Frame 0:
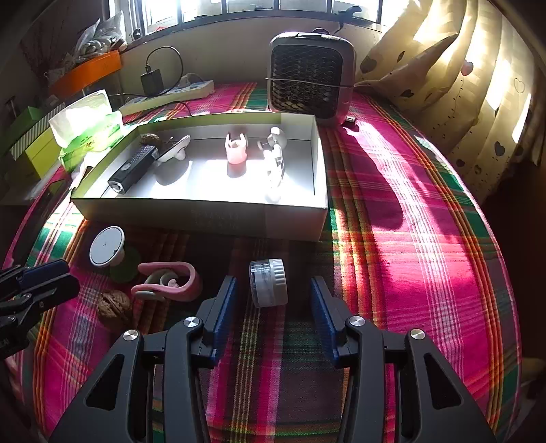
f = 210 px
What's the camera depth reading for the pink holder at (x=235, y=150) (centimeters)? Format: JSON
{"answer_cm": 19.5}

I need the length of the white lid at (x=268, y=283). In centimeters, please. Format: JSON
{"answer_cm": 2.6}

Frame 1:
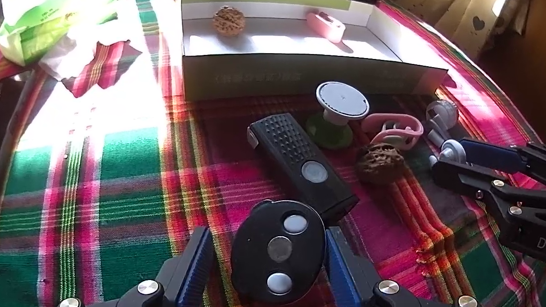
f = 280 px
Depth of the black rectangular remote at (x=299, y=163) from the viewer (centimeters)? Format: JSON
{"answer_cm": 13.6}

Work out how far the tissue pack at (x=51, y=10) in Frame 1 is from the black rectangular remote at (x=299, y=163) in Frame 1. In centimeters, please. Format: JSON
{"answer_cm": 30.6}

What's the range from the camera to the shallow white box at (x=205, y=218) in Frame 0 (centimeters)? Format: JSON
{"answer_cm": 13.9}

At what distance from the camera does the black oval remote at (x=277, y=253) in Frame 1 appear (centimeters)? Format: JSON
{"answer_cm": 10.6}

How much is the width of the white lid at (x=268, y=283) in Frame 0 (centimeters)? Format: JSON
{"answer_cm": 1.8}

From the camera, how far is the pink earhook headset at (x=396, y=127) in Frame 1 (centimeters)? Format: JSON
{"answer_cm": 18.1}

